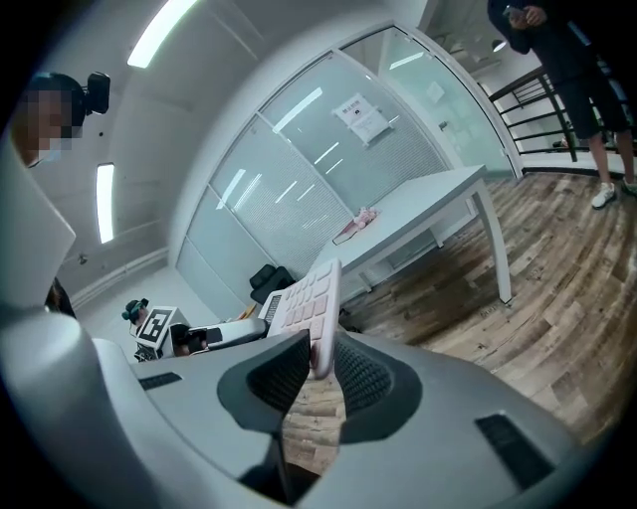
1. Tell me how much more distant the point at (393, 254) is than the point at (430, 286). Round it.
approx. 0.5 metres
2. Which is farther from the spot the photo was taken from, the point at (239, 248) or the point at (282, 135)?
the point at (239, 248)
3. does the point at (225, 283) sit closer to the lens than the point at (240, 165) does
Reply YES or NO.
NO
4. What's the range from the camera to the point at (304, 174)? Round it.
approx. 1.5 metres
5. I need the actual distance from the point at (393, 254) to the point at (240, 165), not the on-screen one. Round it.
approx. 2.1 metres
